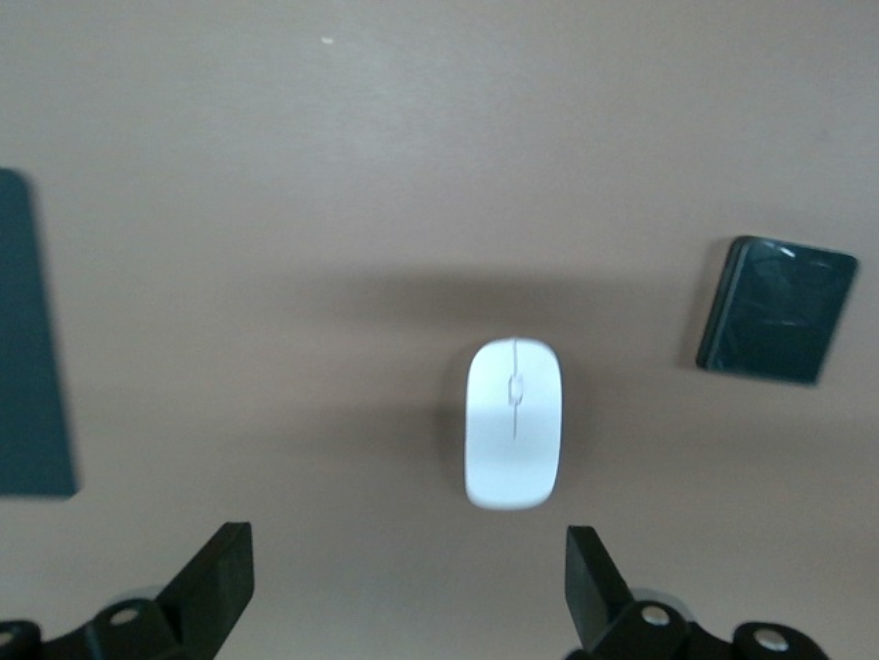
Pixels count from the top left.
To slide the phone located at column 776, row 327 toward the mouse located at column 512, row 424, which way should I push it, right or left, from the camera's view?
left

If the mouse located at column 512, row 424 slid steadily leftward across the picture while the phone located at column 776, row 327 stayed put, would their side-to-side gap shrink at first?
no

